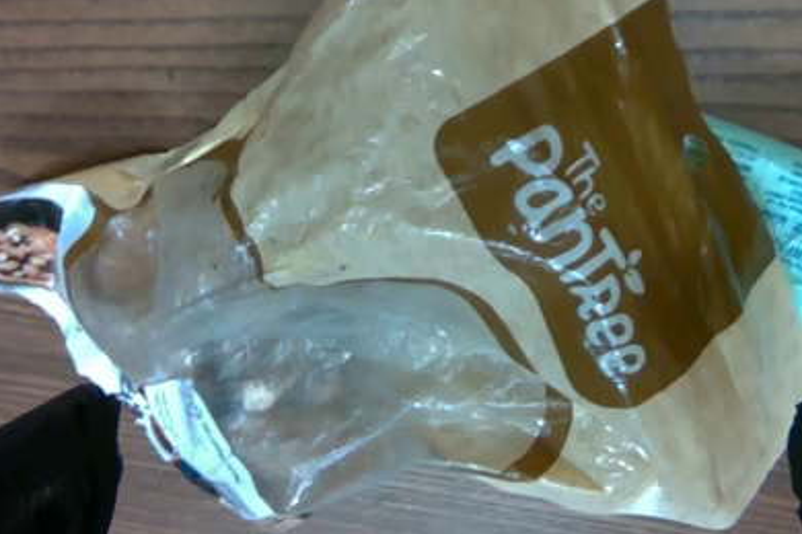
| the brown packet at 439,272 sideways distance from gripper | Left 0.7 cm |
| fingertip plane to the brown packet at 439,272 | 4.4 cm |
